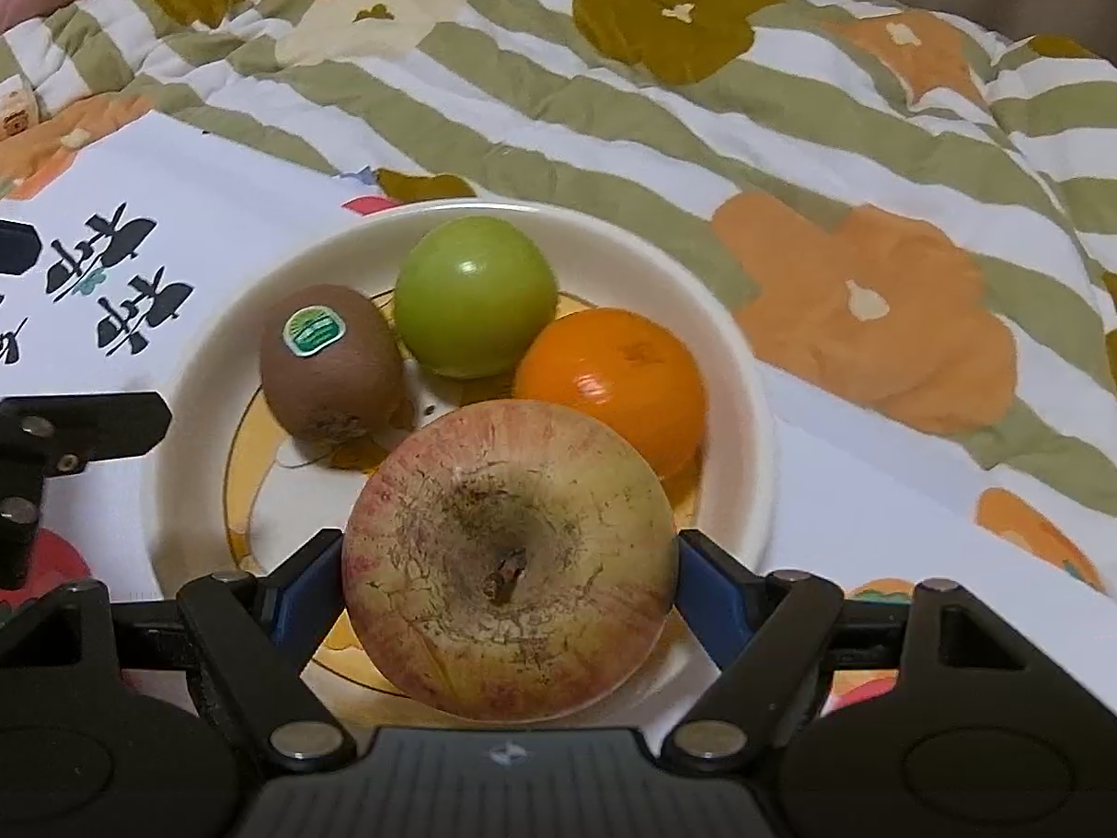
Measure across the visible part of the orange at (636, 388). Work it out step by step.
Real span ~ 5.7 cm
Endpoints: (539, 334), (704, 426)
Span in the image = sqrt((704 - 539)**2 + (426 - 334)**2) = 189 px
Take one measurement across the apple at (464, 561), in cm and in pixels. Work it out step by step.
Real span ~ 6.1 cm
Endpoints: (342, 561), (676, 561)
Span in the image = 676 - 342 = 334 px
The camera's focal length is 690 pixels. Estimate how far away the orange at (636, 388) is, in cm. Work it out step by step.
Distance = focal length * real span / span in the image = 690 * 5.7 / 189 = 20.8 cm
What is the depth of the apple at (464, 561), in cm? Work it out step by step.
Distance = focal length * real span / span in the image = 690 * 6.1 / 334 = 12.6 cm
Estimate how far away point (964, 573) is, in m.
0.194
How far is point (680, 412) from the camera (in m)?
0.192
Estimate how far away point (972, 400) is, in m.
0.426
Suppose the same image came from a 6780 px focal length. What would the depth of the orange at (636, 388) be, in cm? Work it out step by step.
Distance = focal length * real span / span in the image = 6780 * 5.7 / 189 = 204.5 cm
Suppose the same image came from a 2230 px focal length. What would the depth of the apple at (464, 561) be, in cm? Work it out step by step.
Distance = focal length * real span / span in the image = 2230 * 6.1 / 334 = 40.7 cm
